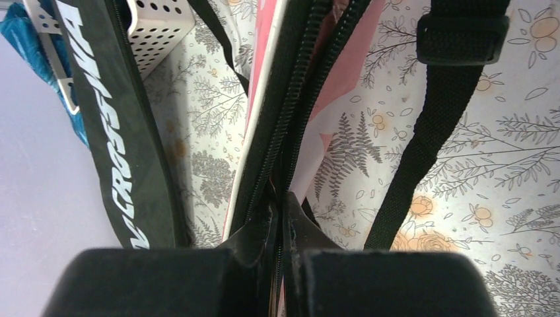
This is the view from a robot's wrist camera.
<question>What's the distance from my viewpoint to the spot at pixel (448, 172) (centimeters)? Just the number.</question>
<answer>22.6</answer>
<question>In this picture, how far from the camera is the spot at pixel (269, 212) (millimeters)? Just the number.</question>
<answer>110</answer>
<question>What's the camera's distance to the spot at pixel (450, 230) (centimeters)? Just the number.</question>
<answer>23.8</answer>
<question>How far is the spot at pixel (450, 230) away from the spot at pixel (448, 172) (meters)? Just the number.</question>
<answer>0.051</answer>
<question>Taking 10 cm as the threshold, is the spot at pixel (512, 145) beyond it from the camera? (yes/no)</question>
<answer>yes</answer>
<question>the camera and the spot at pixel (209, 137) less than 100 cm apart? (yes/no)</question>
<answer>yes</answer>
